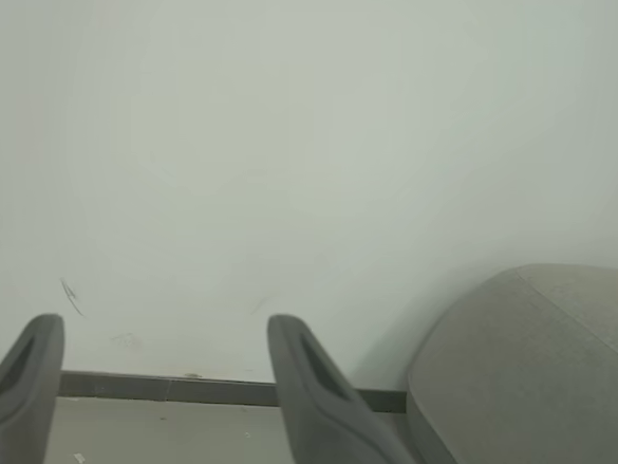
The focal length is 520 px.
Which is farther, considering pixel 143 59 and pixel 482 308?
pixel 482 308

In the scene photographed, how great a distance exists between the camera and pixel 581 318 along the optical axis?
601 mm

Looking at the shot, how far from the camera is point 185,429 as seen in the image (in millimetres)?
669

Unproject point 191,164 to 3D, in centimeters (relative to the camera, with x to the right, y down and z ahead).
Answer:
(-12.5, -7.3, 56.1)

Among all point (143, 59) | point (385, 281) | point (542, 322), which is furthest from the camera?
point (385, 281)

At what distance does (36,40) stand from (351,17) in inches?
11.94

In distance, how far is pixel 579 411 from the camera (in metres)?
0.554

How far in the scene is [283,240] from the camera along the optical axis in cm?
64.6

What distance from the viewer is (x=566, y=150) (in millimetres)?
706

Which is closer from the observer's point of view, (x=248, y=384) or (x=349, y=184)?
(x=349, y=184)

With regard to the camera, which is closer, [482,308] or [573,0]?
[573,0]

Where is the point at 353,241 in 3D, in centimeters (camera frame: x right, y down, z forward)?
(5.2, 1.4, 67.8)

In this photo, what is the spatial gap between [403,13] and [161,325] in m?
0.444

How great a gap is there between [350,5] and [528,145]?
0.283 metres

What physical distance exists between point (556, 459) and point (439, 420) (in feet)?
0.540

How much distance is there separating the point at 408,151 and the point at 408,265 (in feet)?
0.524

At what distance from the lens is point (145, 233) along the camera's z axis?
0.581 metres

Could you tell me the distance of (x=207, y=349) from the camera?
27.32 inches

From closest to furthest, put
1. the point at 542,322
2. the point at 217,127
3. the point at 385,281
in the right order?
the point at 217,127 → the point at 542,322 → the point at 385,281

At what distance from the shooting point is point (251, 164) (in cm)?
58.4

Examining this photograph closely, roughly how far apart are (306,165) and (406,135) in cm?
11.4

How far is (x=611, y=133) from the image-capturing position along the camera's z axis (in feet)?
2.343

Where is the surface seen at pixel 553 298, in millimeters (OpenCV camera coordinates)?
(256, 74, 633)
